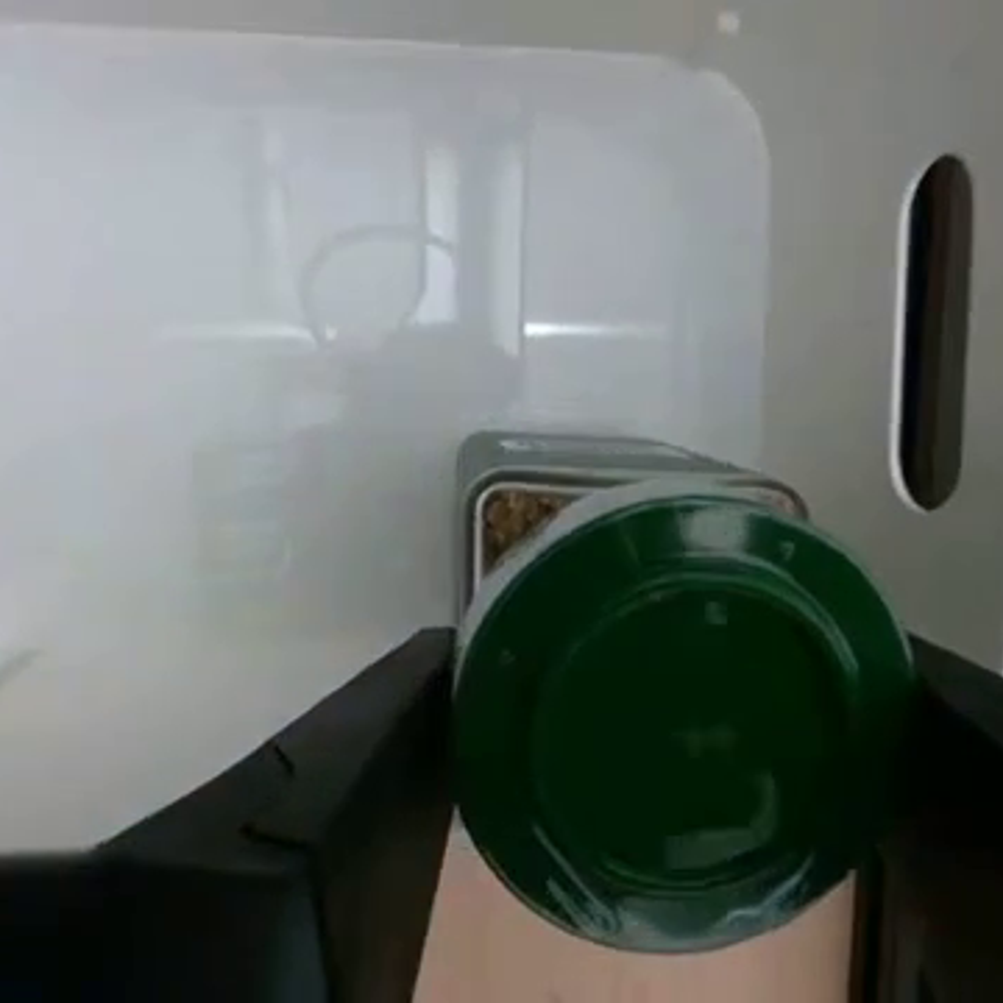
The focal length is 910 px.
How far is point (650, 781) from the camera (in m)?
0.083
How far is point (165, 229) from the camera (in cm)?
17.9
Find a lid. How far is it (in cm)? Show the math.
Position in the image: (689, 670)
Edge pixels: (667, 948), (697, 498)
Size in pixels = sqrt((697 - 667)^2 + (948 - 498)^2) = 451 px
Real size: about 4.3 cm
Depth = focal length * real size / size in pixels = 910 * 4.3 / 451 = 8.7 cm
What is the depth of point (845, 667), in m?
0.083
